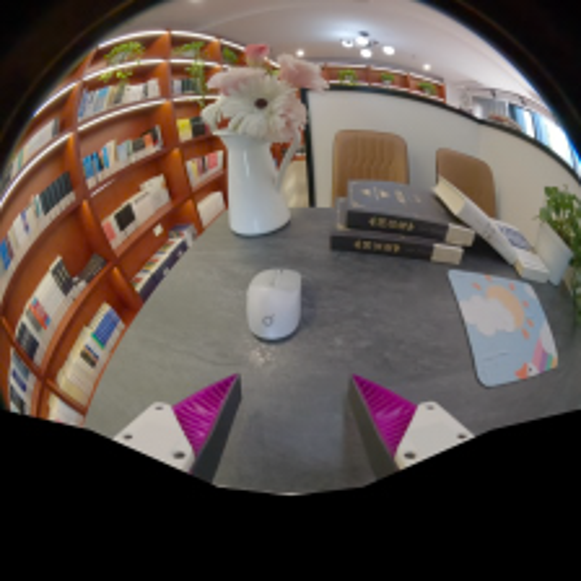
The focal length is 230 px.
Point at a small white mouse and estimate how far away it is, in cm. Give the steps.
Pixel: (273, 296)
Opposite edges: (247, 304), (299, 304)
Size in pixels = 299 - 247 = 52 px
Actual size ≈ 5.9 cm
Depth = focal length · actual size / size in pixels = 230 · 5.9 / 52 = 26.1 cm
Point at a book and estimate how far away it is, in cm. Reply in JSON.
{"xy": [341, 237], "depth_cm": 34.5}
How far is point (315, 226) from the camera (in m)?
0.429
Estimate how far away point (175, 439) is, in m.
0.069
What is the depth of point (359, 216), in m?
0.333
